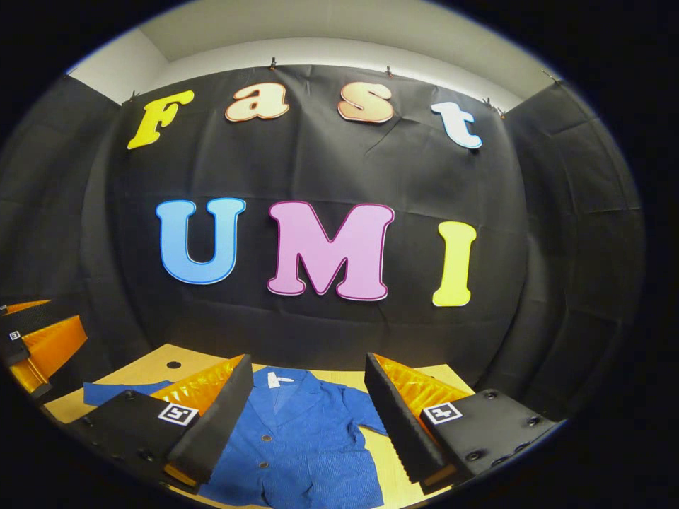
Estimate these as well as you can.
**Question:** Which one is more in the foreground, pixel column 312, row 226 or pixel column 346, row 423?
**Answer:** pixel column 346, row 423

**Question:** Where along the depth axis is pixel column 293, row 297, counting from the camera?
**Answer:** approximately 28.0 cm

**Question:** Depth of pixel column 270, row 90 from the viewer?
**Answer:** approximately 27.7 cm

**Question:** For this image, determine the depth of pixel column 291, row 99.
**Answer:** approximately 28.0 cm

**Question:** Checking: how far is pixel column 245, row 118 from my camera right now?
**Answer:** approximately 26.7 cm

